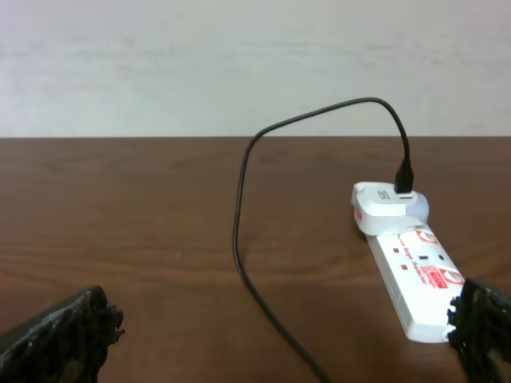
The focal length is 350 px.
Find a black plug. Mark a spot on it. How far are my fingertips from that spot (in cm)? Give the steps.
Where the fingertips would meet: at (275, 316), depth ≈ 9.5 cm
Black plug: at (405, 175), depth ≈ 34.2 cm
Forward = object depth − fingertip depth = 34.2 − 9.5 = 24.7 cm
Right of the fingertips ≈ 12.8 cm
Down from the fingertips ≈ -4.9 cm
Total distance = √(forward² + right² + down²) = √(24.7² + 12.8² + (-4.9)²) = 28.2 cm
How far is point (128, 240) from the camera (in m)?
0.37
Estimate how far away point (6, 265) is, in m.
0.34
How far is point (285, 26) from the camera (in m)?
0.52
